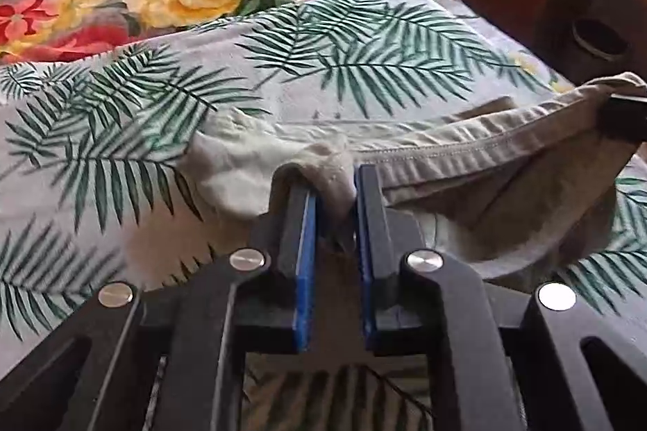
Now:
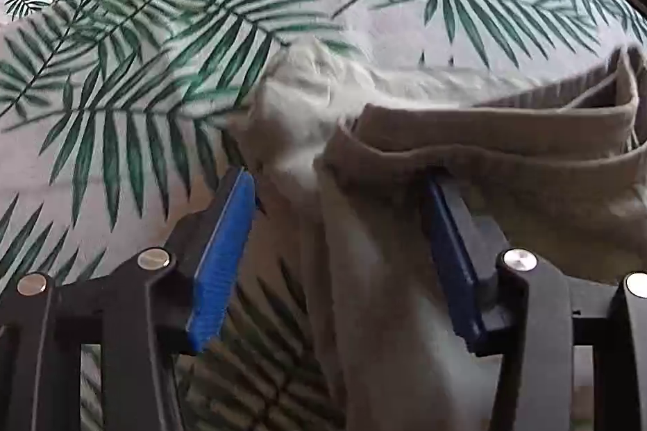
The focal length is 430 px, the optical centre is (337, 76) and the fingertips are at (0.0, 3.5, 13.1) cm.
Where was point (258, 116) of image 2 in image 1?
[191, 156]
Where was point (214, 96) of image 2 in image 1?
[169, 147]
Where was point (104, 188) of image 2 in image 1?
[96, 208]
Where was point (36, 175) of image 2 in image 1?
[48, 202]
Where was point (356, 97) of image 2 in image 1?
[262, 142]
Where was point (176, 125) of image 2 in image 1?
[144, 167]
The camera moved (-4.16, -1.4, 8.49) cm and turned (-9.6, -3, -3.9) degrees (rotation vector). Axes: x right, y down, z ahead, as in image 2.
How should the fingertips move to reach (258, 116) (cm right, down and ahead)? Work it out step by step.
In image 1: (191, 156)
Lens distortion: too large to triangulate
Depth by eye ≈ 15.0 cm
Right of the camera = (x - centre x) × depth / focal length = (258 - 337) × 15.0 / 430 = -2.8 cm
Down from the camera = (y - centre y) × depth / focal length = (116 - 76) × 15.0 / 430 = 1.4 cm
From the fingertips = (right, down, depth) - fingertips = (-2.8, 1.4, 15.0) - (0.0, 3.5, 13.1) = (-2.8, -2.1, 1.9) cm
Would closing now pinch that exact spot? no
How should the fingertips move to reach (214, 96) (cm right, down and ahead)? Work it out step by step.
In image 1: (169, 147)
Lens distortion: too large to triangulate
Depth by eye ≈ 18.7 cm
Right of the camera ≈ -5.5 cm
Down from the camera ≈ 0.9 cm
From the fingertips = (right, down, depth) - fingertips = (-5.5, 0.9, 18.7) - (0.0, 3.5, 13.1) = (-5.5, -2.6, 5.6) cm
Would closing now pinch that exact spot? no
